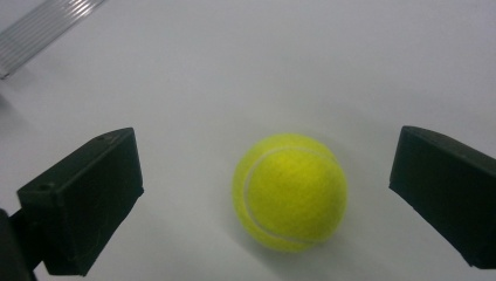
To fit around the tennis ball, the fingers should spread 6.0 centimetres.
